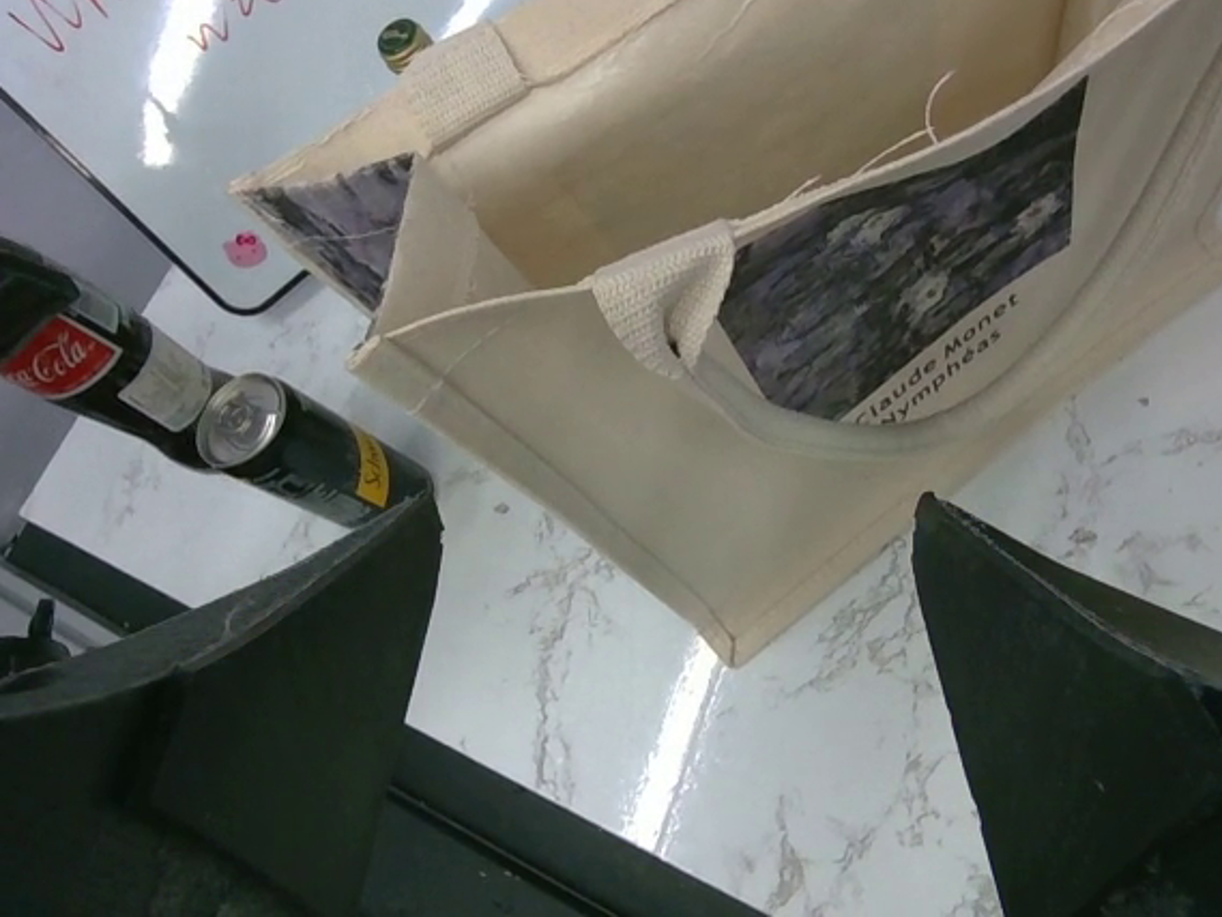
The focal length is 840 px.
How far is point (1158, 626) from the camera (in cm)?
8.9
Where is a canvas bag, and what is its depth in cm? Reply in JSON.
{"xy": [733, 239], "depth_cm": 21.4}
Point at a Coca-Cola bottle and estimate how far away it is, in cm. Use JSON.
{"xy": [74, 346], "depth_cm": 39.3}
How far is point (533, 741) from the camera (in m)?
0.475
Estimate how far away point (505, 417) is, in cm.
26.2
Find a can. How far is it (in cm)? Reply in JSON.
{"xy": [265, 434], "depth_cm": 42.7}
